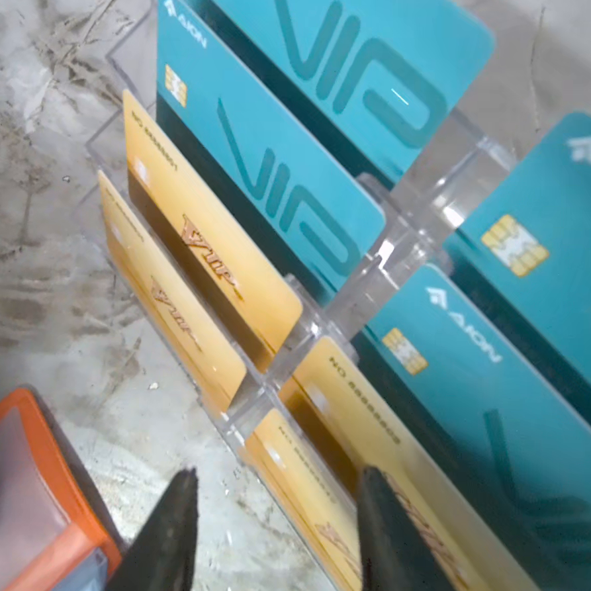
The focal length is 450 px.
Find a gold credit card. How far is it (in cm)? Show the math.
Pixel: (210, 358)
Edges: (101, 195), (233, 395)
Apparent size = sqrt((233 - 101)**2 + (395 - 195)**2) = 240 px
Real size ~ 8.5 cm
Depth = focal length * real size / apparent size = 450 * 8.5 / 240 = 15.9 cm
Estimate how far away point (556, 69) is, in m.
0.19
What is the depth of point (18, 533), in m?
0.18
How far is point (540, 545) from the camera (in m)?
0.10
